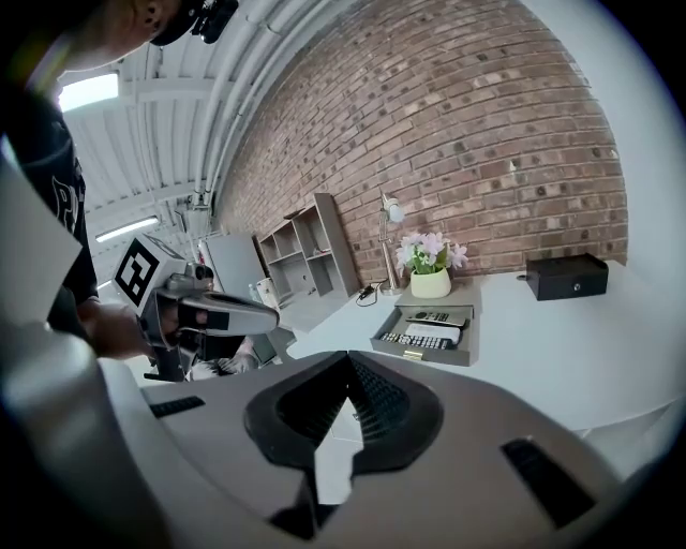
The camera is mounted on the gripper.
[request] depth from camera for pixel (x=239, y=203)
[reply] Roughly 180.9 centimeters.
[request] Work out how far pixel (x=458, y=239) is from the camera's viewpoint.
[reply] Approximately 59.5 centimeters.
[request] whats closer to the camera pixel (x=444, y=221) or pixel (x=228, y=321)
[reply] Pixel (x=228, y=321) sits closer.
